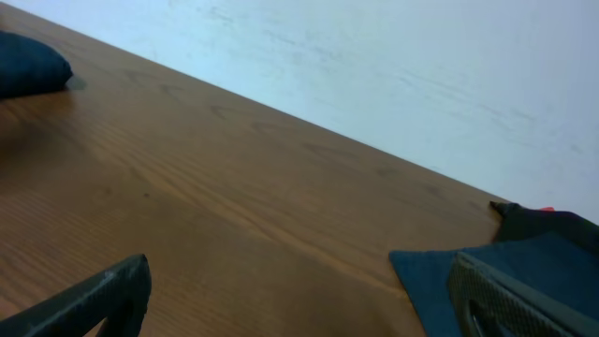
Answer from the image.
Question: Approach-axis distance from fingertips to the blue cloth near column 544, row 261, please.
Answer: roughly 227 mm

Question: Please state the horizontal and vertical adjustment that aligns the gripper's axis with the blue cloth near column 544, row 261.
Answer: right by 311 mm / down by 195 mm

